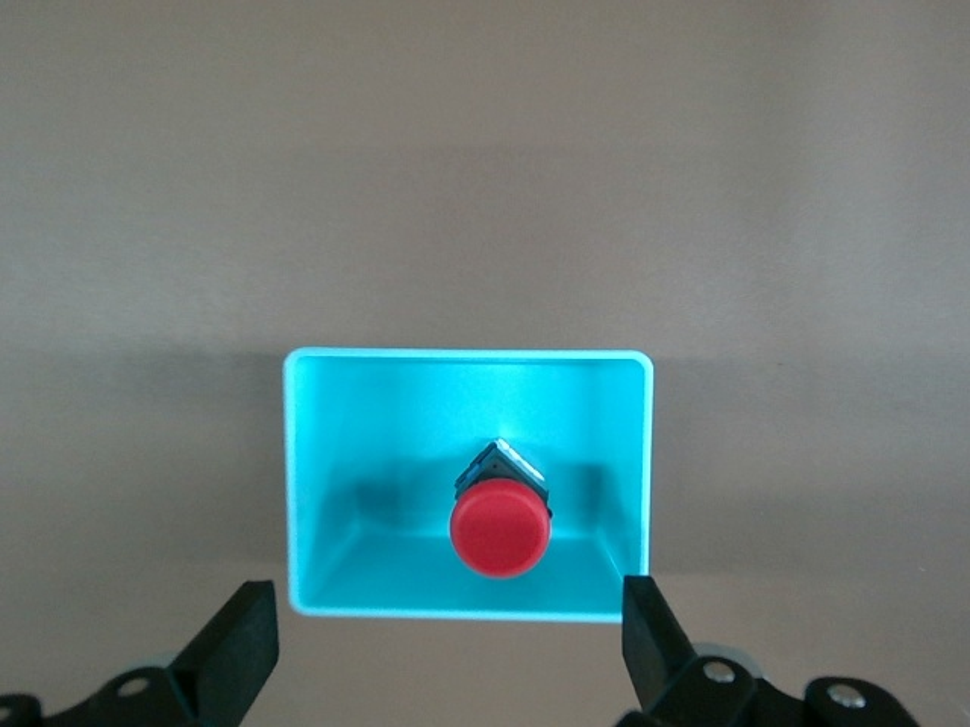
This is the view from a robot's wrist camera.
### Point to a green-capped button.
This image doesn't seem to have a green-capped button in it.

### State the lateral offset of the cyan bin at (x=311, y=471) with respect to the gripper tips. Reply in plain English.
Estimate: 0.065 metres left.

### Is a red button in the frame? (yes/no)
Yes

